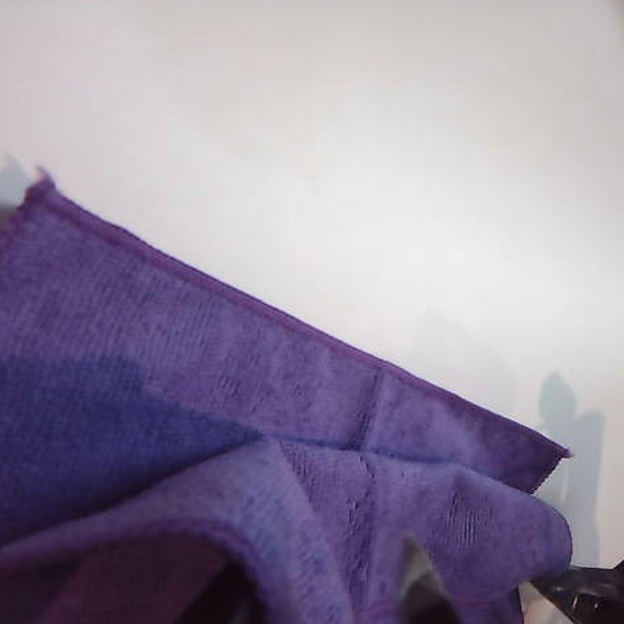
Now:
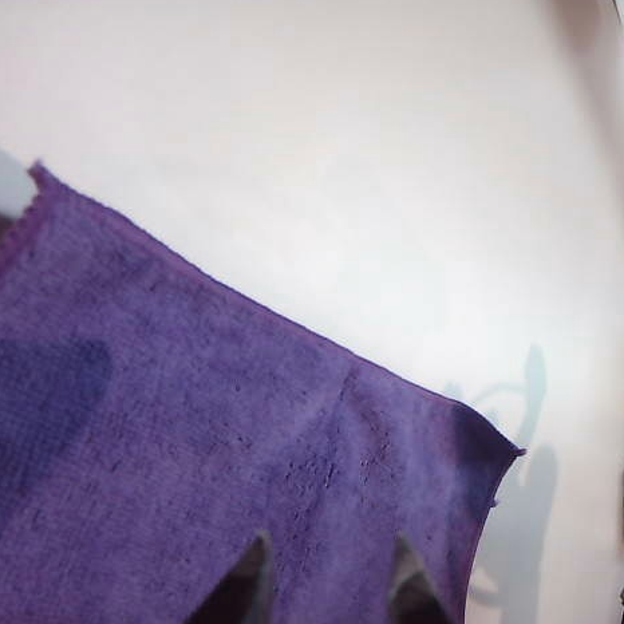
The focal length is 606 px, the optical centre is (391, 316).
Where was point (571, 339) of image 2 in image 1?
[617, 266]
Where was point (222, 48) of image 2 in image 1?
out of view
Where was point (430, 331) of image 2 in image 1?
[468, 266]
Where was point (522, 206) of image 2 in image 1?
[558, 126]
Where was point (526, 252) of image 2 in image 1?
[565, 176]
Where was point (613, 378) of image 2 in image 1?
out of view
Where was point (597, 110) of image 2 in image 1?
out of view
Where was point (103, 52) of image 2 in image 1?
out of view
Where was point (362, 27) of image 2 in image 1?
out of view
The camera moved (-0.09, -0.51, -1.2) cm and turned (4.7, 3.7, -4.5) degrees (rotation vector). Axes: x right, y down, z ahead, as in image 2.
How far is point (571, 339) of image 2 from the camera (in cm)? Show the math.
In image 1: (617, 266)
Lens distortion: small
Without the rotation = (617, 266) rotated by (-4.7, -3.7, 4.5) degrees = (574, 332)
Parallax in y = 332 − 339 = -7 px, too small to triangulate
Depth by eye ≈ 49.9 cm
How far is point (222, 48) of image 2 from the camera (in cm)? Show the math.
In image 1: out of view, so can't triangulate
Depth by eye ≈ 19.0 cm
